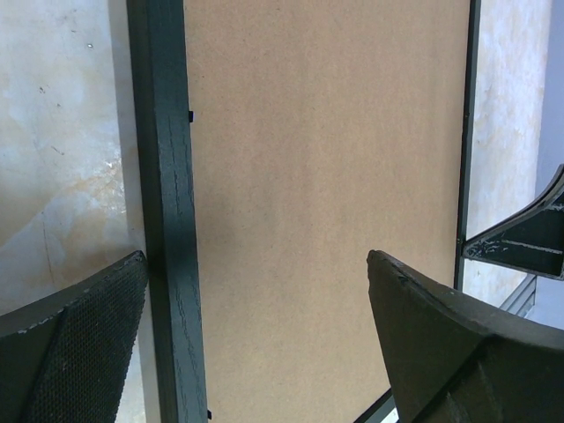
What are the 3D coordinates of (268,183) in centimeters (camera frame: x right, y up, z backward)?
(-0.7, 1.4, -19.5)

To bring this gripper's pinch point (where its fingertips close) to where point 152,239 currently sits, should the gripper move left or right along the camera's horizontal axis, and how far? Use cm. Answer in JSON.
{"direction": "left", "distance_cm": 4.2}

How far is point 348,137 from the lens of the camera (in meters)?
0.24

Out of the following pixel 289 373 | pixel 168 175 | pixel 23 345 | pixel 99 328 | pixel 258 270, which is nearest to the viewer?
pixel 23 345

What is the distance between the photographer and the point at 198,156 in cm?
16.1

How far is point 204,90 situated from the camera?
0.16 meters

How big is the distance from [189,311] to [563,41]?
777mm

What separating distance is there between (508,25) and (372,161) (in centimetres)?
34.5

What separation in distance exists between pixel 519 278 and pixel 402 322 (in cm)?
66.2

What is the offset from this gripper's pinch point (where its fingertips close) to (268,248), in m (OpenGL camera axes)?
(0.003, 0.000, -0.051)

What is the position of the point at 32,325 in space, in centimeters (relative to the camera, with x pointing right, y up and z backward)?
(-5.2, -2.4, -7.5)

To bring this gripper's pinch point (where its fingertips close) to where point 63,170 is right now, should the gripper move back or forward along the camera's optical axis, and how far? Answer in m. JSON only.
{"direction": "back", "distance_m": 0.025}

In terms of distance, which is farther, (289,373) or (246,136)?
(289,373)

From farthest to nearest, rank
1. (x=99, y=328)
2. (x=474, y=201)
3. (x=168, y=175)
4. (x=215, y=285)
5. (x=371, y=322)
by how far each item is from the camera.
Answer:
(x=474, y=201), (x=371, y=322), (x=215, y=285), (x=168, y=175), (x=99, y=328)

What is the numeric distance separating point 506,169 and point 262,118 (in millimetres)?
464

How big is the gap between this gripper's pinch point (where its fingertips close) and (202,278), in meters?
0.04

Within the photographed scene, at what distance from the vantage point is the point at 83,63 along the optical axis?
0.411 ft

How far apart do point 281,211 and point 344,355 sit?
0.414 ft

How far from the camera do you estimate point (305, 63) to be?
0.21 metres

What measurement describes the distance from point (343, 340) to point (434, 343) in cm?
18.1

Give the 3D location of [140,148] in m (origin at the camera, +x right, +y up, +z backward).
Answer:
(-0.054, 0.024, -0.143)

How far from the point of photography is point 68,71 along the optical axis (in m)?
0.12

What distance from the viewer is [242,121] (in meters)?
0.18

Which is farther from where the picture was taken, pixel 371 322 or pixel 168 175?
pixel 371 322

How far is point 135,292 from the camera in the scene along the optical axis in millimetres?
131

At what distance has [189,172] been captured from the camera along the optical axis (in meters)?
0.15

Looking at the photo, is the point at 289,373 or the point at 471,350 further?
the point at 289,373
